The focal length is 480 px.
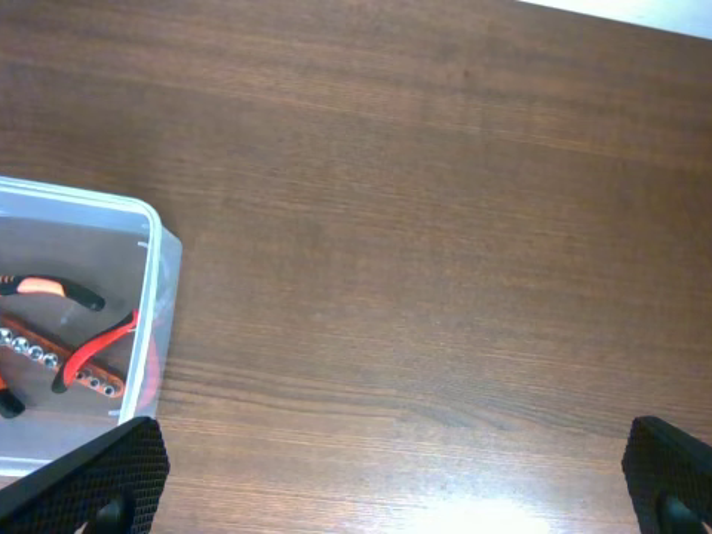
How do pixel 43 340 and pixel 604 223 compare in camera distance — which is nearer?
pixel 43 340

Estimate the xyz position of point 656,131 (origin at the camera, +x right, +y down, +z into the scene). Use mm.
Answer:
(313, -142, 478)

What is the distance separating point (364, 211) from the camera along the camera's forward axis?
1.465ft

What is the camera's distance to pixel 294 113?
452 mm

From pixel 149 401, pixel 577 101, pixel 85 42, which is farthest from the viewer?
pixel 577 101

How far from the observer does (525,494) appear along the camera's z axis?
1.412ft

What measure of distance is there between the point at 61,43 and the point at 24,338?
0.260 metres

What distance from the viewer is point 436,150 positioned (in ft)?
1.502

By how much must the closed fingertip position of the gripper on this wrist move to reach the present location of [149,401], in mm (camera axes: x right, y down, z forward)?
(-164, 68, 284)

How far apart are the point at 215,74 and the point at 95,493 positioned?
0.437 meters

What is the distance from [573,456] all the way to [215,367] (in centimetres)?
33.7

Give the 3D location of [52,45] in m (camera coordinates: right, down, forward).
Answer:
(-0.268, -0.197, 0.442)

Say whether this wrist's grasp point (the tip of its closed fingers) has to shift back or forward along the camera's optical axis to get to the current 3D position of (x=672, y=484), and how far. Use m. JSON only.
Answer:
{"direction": "back", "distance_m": 0.019}

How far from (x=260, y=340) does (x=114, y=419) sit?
0.134 meters

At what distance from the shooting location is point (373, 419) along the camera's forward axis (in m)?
0.428

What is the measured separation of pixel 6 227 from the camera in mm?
422

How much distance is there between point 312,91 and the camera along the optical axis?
0.455 meters

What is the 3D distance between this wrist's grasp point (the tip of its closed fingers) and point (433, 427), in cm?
35.9

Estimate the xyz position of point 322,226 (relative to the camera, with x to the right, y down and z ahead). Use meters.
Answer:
(-0.029, -0.037, 0.442)

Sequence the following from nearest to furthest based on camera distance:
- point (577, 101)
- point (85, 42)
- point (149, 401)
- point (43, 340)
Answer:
point (149, 401)
point (43, 340)
point (85, 42)
point (577, 101)

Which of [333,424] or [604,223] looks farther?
[604,223]

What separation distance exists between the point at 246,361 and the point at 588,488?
1.102 ft

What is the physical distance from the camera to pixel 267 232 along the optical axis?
1.438 ft

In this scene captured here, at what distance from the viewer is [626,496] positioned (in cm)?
43.6

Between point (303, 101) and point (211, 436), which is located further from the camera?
point (303, 101)

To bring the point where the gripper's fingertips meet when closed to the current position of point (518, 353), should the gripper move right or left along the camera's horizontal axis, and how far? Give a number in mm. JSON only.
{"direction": "right", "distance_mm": 147}

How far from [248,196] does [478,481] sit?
13.02 inches
